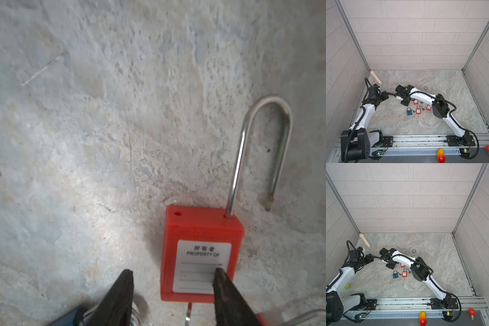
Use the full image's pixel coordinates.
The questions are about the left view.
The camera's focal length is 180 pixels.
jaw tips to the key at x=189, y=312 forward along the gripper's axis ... 1.3 centimeters
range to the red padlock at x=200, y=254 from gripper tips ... 2.2 centimeters
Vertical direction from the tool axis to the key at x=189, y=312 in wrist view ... down
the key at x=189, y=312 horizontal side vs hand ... right
